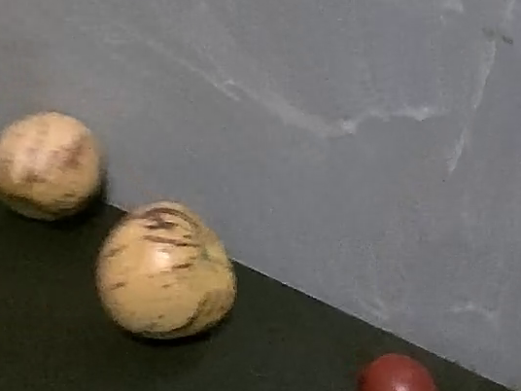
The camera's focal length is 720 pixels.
> Does the large striped fruit @ (x=166, y=269) measure under 3 centimetres across? Answer in JSON.
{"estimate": false}
> State whether the smaller striped fruit @ (x=42, y=164) lies to the right or left of the large striped fruit @ (x=166, y=269) as seen in the image. Answer in JSON.
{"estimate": "left"}
> From the smaller striped fruit @ (x=42, y=164), is the large striped fruit @ (x=166, y=269) down or up in the frame? Answer in JSON.
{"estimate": "down"}
